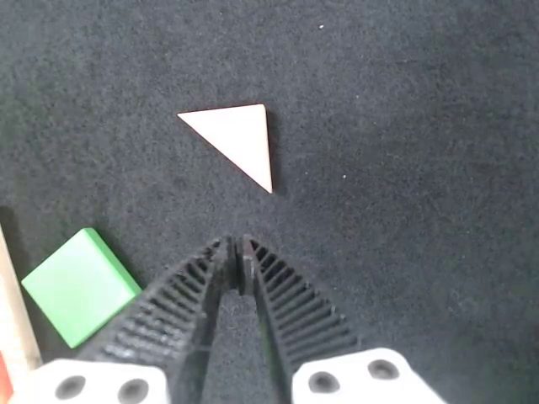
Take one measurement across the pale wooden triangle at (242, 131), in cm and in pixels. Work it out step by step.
Physical size ~ 2.7 cm
Edge pixels: (224, 154), (264, 106)
Apparent size = sqrt((264 - 224)**2 + (154 - 106)**2) = 62 px
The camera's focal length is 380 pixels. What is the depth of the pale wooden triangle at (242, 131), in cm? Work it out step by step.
Depth = focal length * physical size / apparent size = 380 * 2.7 / 62 = 16.5 cm
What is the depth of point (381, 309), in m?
0.158
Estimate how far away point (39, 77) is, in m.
0.170
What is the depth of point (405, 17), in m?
0.158
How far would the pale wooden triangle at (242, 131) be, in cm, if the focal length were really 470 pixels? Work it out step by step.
Depth = focal length * physical size / apparent size = 470 * 2.7 / 62 = 20.5 cm
